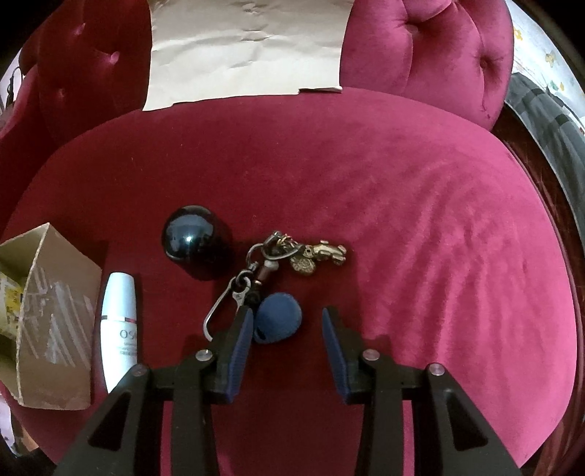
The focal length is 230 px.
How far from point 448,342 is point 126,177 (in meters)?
0.32

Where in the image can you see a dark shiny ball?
(188, 238)

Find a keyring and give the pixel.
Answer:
(271, 256)

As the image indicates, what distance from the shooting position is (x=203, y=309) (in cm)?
12.9

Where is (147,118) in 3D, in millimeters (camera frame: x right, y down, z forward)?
(-212, -201, 241)

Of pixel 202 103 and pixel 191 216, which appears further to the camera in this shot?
pixel 202 103

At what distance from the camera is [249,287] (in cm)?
12.7

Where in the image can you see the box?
(55, 322)

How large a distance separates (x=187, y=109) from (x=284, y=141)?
16.9 centimetres

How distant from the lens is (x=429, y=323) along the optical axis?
0.12 metres

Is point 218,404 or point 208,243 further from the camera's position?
point 208,243

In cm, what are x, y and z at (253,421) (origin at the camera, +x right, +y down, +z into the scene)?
(-2.0, 9.4, 10.0)

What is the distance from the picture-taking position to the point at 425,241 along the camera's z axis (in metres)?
0.15

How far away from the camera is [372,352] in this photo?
2.96 inches

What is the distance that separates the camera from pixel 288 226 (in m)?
0.15

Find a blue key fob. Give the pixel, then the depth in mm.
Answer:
(280, 317), 118 mm

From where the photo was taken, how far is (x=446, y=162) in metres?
0.19

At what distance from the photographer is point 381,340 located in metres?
0.12

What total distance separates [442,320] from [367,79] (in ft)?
1.17

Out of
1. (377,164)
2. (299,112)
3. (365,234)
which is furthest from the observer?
(299,112)

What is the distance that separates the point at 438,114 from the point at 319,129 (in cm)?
24.4

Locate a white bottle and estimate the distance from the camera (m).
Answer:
(119,322), 0.104 m
